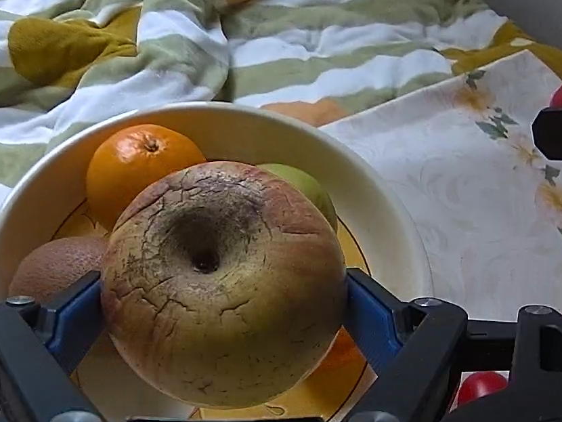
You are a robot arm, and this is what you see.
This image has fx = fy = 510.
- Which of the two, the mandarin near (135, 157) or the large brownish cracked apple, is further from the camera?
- The mandarin.
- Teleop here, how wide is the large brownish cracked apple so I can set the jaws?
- Approx. 60 millimetres.
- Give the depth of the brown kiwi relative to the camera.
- Approx. 189 millimetres.
